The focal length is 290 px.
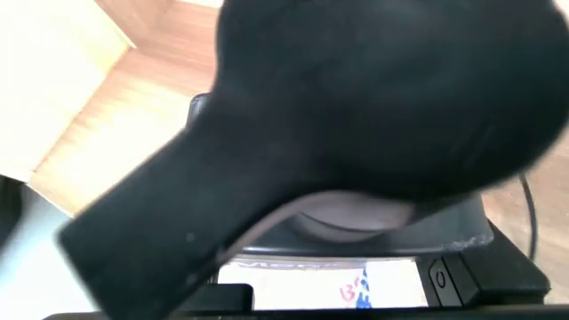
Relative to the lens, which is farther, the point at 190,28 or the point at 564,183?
the point at 190,28

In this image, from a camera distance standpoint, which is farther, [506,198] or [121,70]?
[121,70]

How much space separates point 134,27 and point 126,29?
1.6cm

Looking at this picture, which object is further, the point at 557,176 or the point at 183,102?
the point at 183,102

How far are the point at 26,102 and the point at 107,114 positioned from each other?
0.393 feet

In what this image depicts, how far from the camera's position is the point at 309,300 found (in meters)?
0.333

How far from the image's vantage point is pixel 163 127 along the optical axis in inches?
20.39

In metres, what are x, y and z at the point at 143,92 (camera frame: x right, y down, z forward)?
(-0.274, -0.129, 0.569)

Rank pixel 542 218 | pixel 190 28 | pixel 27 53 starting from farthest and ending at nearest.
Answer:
pixel 190 28, pixel 27 53, pixel 542 218

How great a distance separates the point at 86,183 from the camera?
1.634 ft

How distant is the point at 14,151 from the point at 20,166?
0.107 feet

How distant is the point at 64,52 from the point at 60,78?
47mm

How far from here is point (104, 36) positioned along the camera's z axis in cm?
56.1

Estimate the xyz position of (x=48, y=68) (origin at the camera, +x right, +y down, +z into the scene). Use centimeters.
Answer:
(-40.9, -15.6, 50.3)

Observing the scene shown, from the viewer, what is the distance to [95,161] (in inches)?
20.34

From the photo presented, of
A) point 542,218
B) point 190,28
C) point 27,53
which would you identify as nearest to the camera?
point 542,218

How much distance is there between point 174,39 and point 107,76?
15.8 centimetres

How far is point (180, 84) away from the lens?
55.7 centimetres

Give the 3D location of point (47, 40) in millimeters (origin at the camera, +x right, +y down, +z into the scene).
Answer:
(-398, -199, 487)

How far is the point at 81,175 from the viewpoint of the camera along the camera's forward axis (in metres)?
0.509

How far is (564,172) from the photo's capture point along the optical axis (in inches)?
13.65

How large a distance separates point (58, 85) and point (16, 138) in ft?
0.373

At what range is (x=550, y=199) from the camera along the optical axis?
335 millimetres
